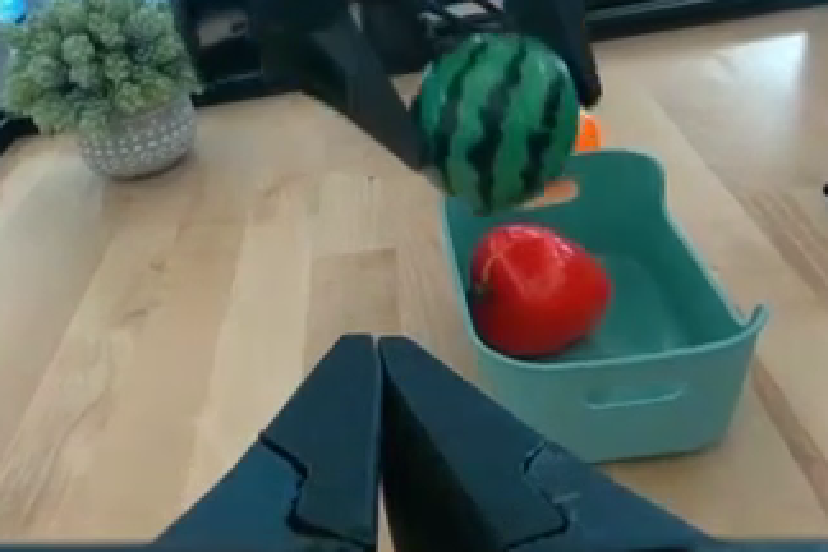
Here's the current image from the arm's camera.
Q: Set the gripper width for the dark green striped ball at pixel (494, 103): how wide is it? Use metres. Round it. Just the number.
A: 0.05
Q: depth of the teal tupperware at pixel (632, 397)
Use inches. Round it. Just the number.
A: 11
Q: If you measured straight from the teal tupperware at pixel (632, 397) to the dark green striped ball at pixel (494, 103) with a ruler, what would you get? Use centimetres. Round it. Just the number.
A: 11
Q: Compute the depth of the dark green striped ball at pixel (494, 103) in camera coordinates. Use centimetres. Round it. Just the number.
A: 26
